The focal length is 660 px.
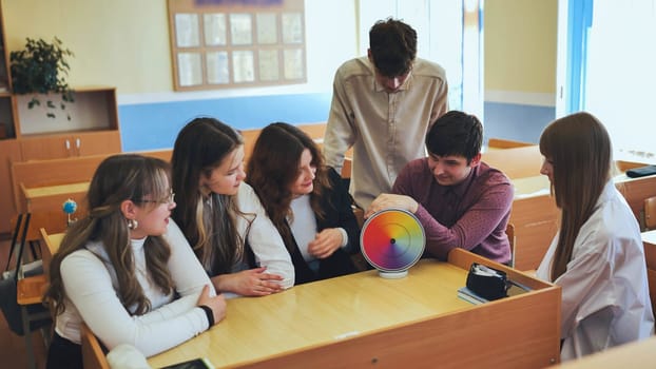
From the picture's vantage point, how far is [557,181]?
6.15 feet

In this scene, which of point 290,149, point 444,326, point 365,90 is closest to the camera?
point 444,326

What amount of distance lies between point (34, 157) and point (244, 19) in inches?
94.6

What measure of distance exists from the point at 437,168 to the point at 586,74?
301 centimetres

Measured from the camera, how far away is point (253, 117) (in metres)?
6.79

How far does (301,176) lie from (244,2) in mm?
4897

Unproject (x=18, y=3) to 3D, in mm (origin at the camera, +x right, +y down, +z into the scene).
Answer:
(-2653, -1550, 5652)

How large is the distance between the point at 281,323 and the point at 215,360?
0.23 metres

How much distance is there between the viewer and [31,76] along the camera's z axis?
5.38 metres

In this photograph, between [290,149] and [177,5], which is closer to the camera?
[290,149]

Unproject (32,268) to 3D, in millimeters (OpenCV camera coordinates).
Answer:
(-1293, 366, 2883)

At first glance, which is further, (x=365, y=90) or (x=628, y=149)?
(x=628, y=149)

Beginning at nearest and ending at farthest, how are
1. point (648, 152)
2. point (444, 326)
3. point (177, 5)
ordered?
point (444, 326) → point (648, 152) → point (177, 5)

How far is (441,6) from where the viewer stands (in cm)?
612

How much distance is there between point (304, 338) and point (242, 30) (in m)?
5.48

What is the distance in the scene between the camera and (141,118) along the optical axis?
6.33 metres

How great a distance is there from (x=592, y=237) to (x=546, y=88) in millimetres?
3247

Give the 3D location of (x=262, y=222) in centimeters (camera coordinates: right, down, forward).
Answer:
(-20, 12, 200)

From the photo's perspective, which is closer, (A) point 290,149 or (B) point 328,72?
(A) point 290,149

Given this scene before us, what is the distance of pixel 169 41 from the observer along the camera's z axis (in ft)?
20.8

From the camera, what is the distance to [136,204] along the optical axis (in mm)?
1646

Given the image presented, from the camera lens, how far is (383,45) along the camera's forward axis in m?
2.25

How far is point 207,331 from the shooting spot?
64.0 inches
